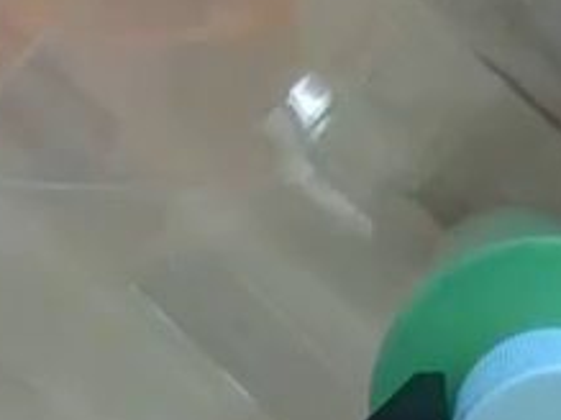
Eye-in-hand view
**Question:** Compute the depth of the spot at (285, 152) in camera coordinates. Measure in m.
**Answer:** 0.265

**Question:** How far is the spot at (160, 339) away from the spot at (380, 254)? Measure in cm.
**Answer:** 7.7

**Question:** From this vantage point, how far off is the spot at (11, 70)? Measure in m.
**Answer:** 0.289

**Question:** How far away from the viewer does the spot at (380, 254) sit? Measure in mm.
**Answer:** 258

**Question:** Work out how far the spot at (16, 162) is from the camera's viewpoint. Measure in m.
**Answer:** 0.291

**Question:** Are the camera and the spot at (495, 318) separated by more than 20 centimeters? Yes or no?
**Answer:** no

